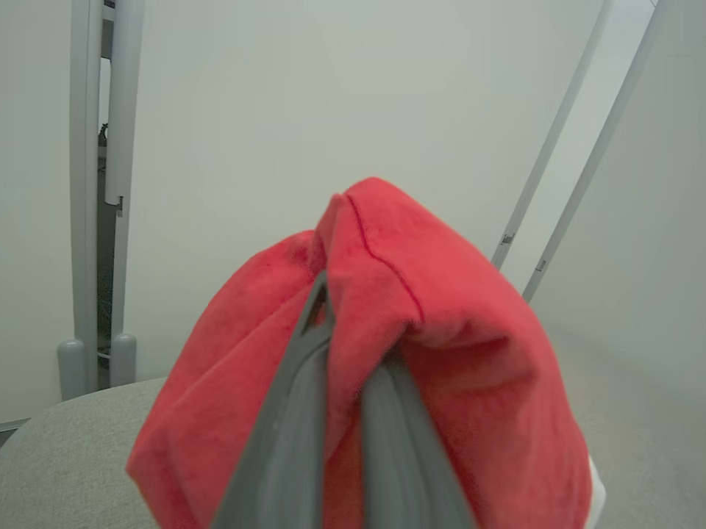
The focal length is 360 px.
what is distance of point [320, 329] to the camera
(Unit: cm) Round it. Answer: 8 centimetres
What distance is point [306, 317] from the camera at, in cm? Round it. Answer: 8 centimetres
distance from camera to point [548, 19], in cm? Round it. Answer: 80 centimetres
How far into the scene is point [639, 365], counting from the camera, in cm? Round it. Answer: 84 centimetres
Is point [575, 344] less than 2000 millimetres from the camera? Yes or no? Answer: yes
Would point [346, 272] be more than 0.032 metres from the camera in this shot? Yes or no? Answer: yes
